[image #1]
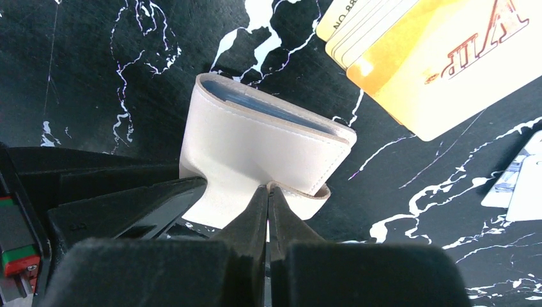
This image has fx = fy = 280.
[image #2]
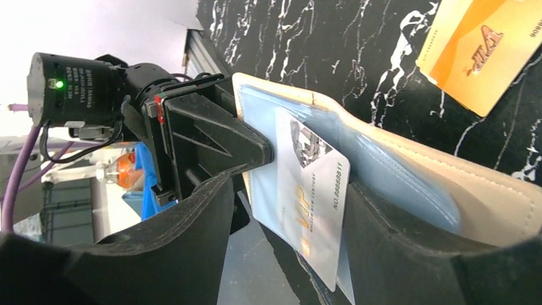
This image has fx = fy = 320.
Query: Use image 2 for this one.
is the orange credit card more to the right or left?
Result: Right.
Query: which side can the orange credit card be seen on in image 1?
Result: Right.
